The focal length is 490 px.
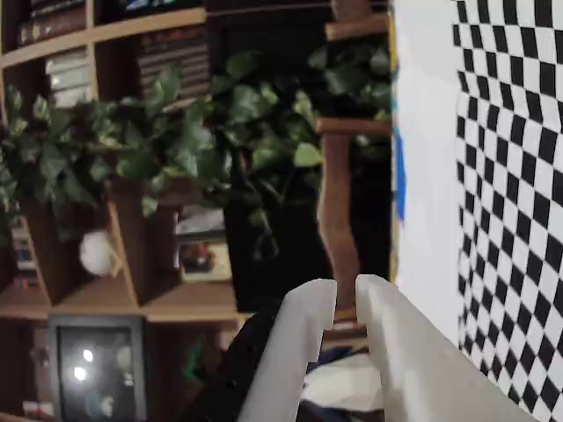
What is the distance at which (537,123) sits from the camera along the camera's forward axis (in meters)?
0.264

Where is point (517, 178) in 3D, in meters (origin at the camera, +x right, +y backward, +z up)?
(0.135, -0.298, 0.020)

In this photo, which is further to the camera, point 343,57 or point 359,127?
point 343,57

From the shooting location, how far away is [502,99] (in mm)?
312

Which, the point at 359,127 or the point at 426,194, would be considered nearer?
the point at 426,194

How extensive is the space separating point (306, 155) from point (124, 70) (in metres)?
0.714

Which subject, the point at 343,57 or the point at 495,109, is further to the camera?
the point at 343,57

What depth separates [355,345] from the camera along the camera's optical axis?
1559 mm

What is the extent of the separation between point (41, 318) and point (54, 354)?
0.166 meters

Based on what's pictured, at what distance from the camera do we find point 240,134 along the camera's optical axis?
104.9 cm

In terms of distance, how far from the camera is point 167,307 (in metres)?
1.503

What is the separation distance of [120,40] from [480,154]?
1262mm

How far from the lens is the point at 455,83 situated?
1.306 feet

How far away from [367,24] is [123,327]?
4.213 feet

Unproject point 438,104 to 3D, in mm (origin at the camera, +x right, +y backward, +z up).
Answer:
(118, -447, 100)

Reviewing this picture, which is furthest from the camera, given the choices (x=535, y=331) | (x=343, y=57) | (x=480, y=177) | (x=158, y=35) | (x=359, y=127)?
(x=158, y=35)

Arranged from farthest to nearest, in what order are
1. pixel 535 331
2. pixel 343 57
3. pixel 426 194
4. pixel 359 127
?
pixel 343 57, pixel 359 127, pixel 426 194, pixel 535 331

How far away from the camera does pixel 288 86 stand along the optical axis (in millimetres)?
1069

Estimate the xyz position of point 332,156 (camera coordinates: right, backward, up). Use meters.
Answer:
(0.029, -0.902, 0.096)

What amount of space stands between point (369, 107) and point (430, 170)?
0.596 metres

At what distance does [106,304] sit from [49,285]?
261mm

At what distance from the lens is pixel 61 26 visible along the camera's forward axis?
1.182 metres

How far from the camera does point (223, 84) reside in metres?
1.027
